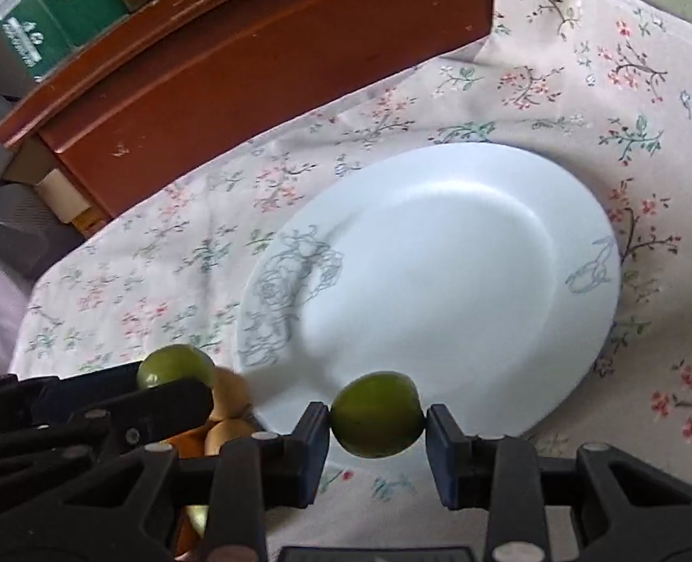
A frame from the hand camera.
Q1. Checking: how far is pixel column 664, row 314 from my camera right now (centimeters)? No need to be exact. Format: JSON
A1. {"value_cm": 18}

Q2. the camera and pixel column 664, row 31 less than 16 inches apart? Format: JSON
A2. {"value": true}

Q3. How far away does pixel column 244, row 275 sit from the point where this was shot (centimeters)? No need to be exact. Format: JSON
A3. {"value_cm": 33}

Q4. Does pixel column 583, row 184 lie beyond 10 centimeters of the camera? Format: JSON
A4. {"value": true}

